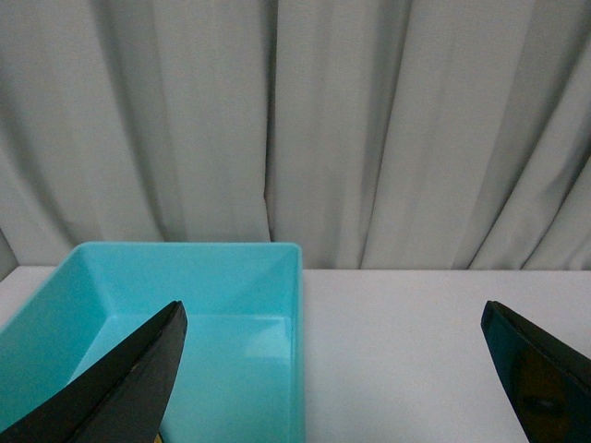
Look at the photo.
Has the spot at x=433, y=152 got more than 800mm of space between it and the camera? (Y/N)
N.

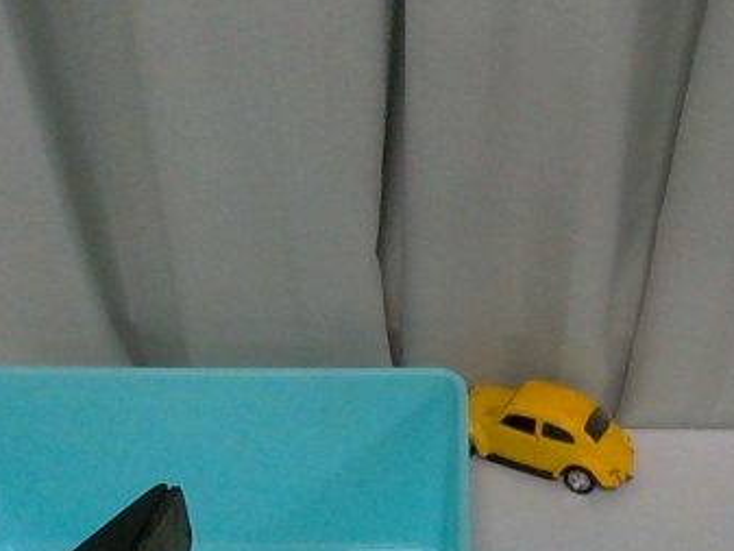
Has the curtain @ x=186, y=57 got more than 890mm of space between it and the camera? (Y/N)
N.

